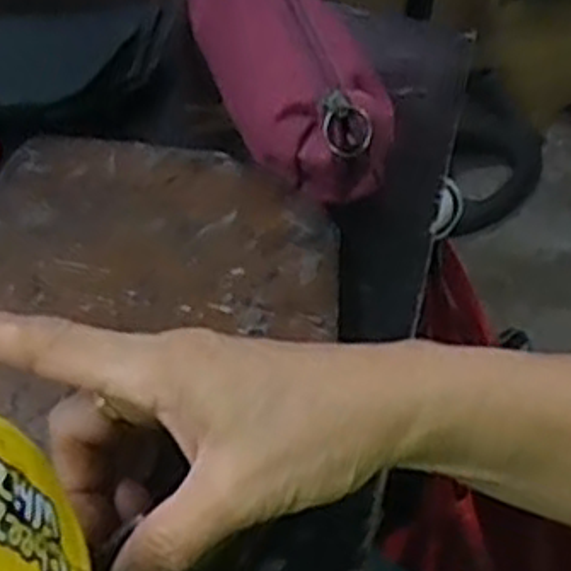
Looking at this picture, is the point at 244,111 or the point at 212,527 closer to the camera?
the point at 212,527

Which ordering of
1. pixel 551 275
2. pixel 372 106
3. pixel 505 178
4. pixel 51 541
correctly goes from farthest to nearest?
pixel 505 178
pixel 551 275
pixel 372 106
pixel 51 541

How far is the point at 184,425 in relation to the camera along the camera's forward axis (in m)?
0.318

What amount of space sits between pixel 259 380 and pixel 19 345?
0.254 ft

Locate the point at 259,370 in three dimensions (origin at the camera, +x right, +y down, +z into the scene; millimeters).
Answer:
(-8, 27, 319)

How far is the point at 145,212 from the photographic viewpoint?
0.483 metres

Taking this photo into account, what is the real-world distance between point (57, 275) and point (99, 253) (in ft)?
0.074

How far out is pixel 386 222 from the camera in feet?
1.680

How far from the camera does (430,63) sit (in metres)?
0.608

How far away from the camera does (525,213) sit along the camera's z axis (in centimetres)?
162.2

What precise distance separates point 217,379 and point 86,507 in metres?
0.076

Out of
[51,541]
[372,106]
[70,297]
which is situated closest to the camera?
[51,541]

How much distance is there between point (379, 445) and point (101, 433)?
9.9 centimetres

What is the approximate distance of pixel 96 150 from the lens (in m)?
0.514

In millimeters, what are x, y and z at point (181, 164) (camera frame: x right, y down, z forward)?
(-52, -61, 507)

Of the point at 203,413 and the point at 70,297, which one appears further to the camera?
the point at 70,297

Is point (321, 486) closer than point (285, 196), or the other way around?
point (321, 486)

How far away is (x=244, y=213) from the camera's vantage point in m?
0.482

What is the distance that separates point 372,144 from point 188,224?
0.100 metres

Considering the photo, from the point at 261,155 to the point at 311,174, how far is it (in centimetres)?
3.2

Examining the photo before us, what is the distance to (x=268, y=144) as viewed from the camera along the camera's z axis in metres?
0.512

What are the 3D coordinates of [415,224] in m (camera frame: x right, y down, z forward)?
(0.067, -0.032, 0.514)

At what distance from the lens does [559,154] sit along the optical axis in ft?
5.750
